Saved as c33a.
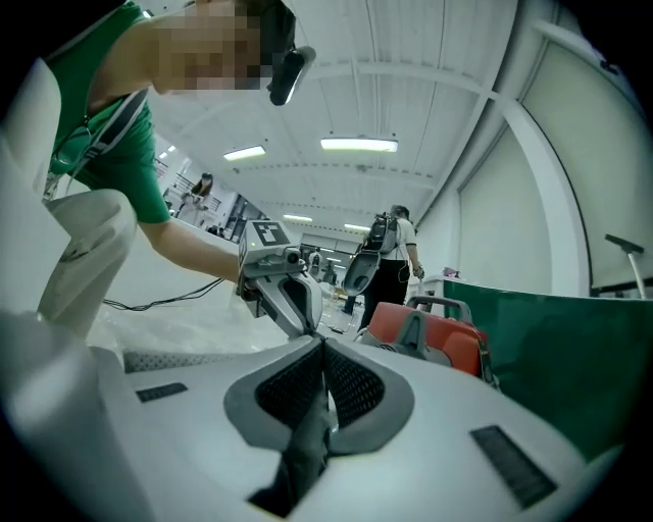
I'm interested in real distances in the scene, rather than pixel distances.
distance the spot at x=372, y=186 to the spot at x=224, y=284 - 3.57 meters
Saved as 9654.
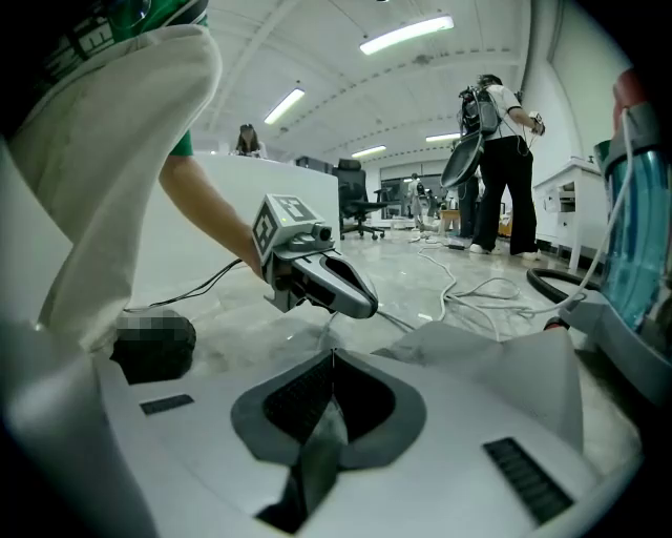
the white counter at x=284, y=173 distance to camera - 0.82 meters
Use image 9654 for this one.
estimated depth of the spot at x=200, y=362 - 0.17 meters
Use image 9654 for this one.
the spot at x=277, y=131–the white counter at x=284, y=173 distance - 4.19 meters
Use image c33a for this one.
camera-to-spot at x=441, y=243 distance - 2.38 meters
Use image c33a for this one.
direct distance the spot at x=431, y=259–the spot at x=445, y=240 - 0.58 meters
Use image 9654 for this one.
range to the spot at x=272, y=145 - 3.96 meters
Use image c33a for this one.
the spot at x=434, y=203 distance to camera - 3.00 meters
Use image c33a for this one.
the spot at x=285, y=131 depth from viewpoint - 2.29 meters
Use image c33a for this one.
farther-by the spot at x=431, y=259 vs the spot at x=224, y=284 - 1.48 meters
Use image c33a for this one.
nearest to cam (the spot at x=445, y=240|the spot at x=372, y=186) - the spot at x=445, y=240
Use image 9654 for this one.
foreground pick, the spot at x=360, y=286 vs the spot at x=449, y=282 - the spot at x=360, y=286
